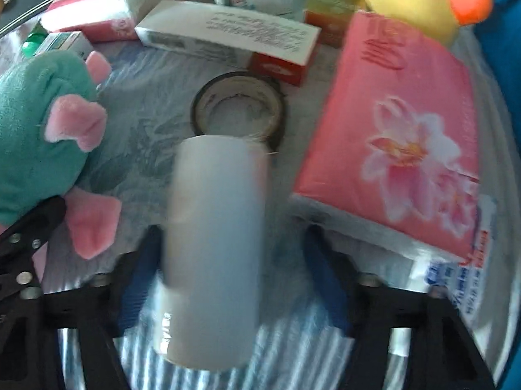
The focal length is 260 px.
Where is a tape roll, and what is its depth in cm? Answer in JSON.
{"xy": [239, 112], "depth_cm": 15.3}
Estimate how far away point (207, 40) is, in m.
0.153
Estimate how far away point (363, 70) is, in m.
0.093
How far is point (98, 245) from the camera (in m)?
0.130
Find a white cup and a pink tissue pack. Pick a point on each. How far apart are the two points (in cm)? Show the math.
White cup: at (215, 231), depth ≈ 9.4 cm
Pink tissue pack: at (396, 136), depth ≈ 7.9 cm
Offset in the image plane ≈ 7.5 cm
Depth offset = 9.4 - 7.9 = 1.5 cm
Total distance = √(offset in the image plane² + depth offset²) = √(7.5² + 1.5²) = 7.6 cm
